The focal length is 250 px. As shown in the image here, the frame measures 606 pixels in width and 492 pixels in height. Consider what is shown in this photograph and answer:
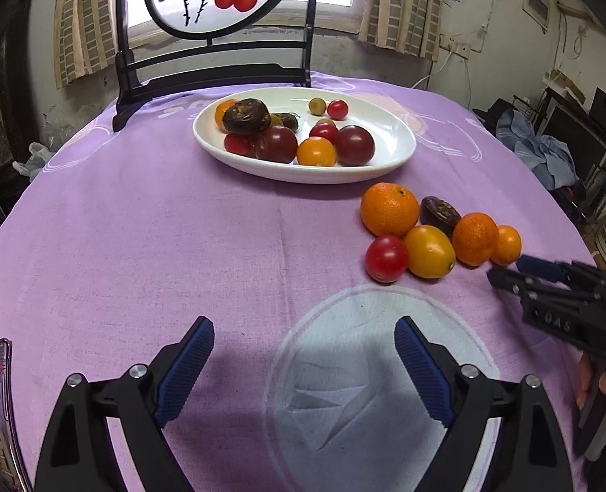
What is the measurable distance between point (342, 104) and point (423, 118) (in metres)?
0.18

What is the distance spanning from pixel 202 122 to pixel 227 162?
10.2cm

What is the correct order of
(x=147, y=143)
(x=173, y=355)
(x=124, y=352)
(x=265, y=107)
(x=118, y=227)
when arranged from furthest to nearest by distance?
(x=147, y=143), (x=265, y=107), (x=118, y=227), (x=124, y=352), (x=173, y=355)

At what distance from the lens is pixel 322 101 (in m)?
0.31

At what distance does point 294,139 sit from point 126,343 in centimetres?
20.5

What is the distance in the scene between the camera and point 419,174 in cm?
26.0

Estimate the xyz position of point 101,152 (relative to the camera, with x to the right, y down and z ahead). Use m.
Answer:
(-0.289, -0.138, 0.255)

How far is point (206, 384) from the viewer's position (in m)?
0.11

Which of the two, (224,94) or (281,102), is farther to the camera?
(224,94)

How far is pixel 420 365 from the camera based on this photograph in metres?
0.08

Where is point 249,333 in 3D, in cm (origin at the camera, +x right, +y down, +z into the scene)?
(-3.1, 5.0, 13.6)

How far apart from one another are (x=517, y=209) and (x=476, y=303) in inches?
7.61

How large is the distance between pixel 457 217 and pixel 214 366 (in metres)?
0.22

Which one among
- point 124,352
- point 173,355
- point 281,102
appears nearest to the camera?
point 173,355

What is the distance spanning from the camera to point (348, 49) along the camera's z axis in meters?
0.80

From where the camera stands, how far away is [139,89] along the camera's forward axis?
33.4 centimetres

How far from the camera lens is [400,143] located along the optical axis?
10.32 inches

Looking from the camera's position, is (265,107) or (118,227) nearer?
(118,227)

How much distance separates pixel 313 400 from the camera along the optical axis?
11.4cm

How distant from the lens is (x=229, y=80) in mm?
366

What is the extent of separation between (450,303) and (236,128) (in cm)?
22.3

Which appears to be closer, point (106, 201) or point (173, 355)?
point (173, 355)

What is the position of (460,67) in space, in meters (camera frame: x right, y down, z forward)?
(0.760, -0.876, 0.806)
